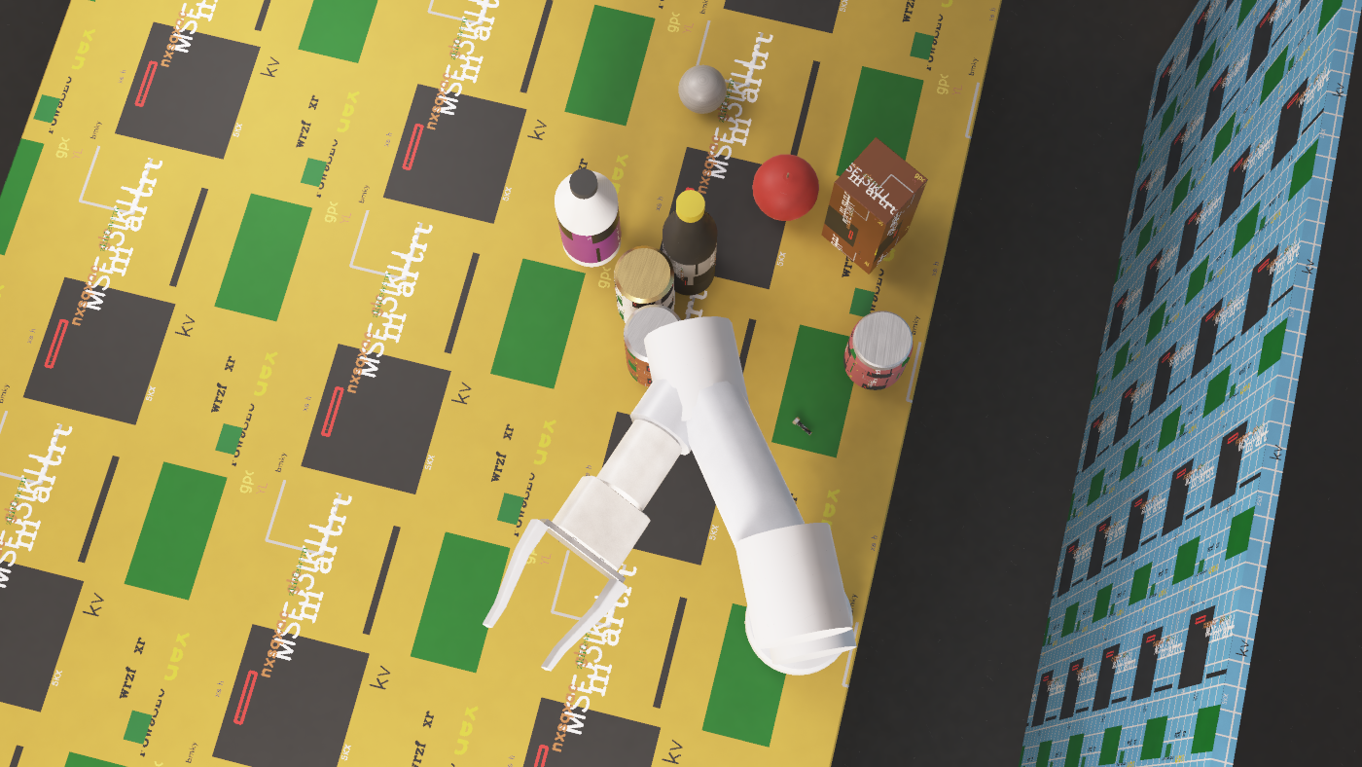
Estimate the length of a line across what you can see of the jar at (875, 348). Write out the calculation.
Actual size: about 6.8 cm
Edges: (850, 336), (906, 364)
Size in pixels = sqrt((906 - 850)^2 + (364 - 336)^2) = 63 px
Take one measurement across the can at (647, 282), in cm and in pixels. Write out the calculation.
Actual size: about 6.5 cm
Edges: (615, 286), (674, 279)
Size in pixels = sqrt((674 - 615)^2 + (286 - 279)^2) = 59 px
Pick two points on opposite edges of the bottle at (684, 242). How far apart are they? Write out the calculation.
Actual size: about 5.8 cm
Edges: (663, 242), (716, 242)
Size in pixels = 716 - 663 = 53 px
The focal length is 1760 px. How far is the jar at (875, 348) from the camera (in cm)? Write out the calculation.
Depth = focal length * actual size / size in pixels = 1760 * 6.8 / 63 = 190.0 cm
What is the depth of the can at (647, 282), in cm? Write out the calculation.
Depth = focal length * actual size / size in pixels = 1760 * 6.5 / 59 = 193.9 cm
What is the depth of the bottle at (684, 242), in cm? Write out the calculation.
Depth = focal length * actual size / size in pixels = 1760 * 5.8 / 53 = 192.6 cm
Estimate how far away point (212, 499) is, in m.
1.990
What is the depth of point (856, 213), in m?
1.921
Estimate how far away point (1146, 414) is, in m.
2.255
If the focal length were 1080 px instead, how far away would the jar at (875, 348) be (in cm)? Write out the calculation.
Depth = focal length * actual size / size in pixels = 1080 * 6.8 / 63 = 116.6 cm
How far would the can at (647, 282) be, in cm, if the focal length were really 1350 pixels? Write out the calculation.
Depth = focal length * actual size / size in pixels = 1350 * 6.5 / 59 = 148.7 cm
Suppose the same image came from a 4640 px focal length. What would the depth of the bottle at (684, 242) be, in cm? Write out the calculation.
Depth = focal length * actual size / size in pixels = 4640 * 5.8 / 53 = 507.8 cm
